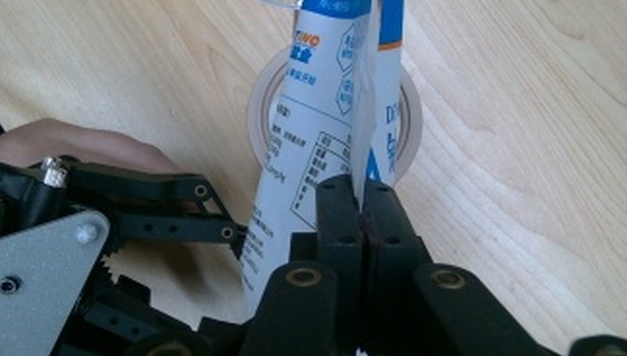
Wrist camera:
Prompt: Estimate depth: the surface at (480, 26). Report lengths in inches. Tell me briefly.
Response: 11.7 inches.

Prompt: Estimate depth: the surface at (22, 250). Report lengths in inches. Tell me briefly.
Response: 4.5 inches.

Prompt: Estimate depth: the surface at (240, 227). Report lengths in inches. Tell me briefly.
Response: 7.5 inches.

